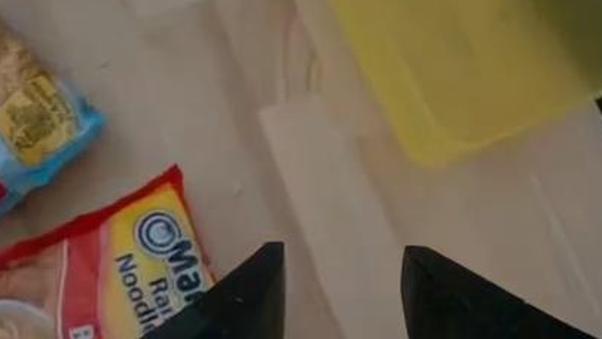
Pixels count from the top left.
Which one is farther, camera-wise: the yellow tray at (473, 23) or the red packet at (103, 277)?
The yellow tray.

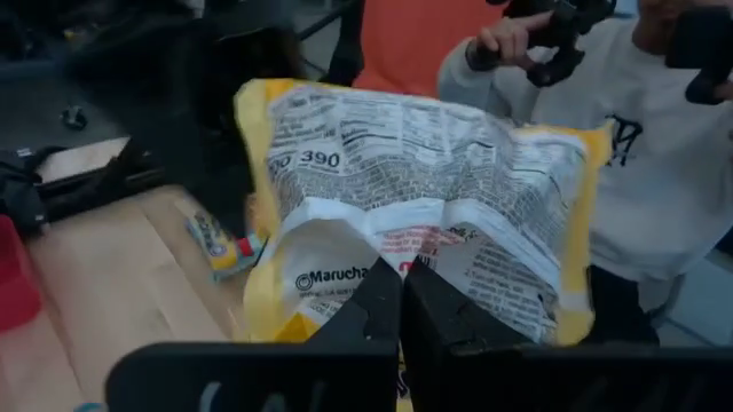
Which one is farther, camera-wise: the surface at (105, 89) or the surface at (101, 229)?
The surface at (101, 229).

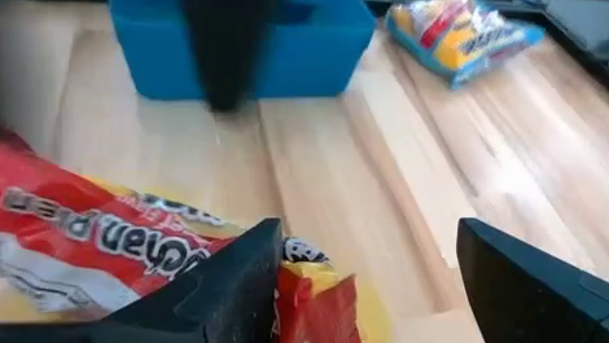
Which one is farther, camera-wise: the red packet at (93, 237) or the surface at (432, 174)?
The surface at (432, 174).

